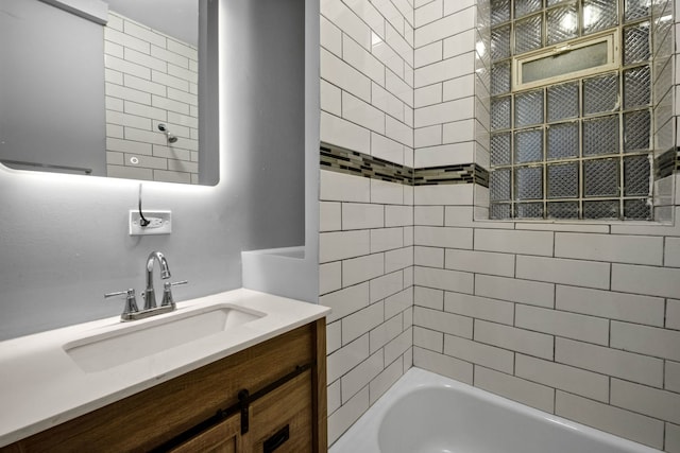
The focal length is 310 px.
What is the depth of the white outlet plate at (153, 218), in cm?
105.9
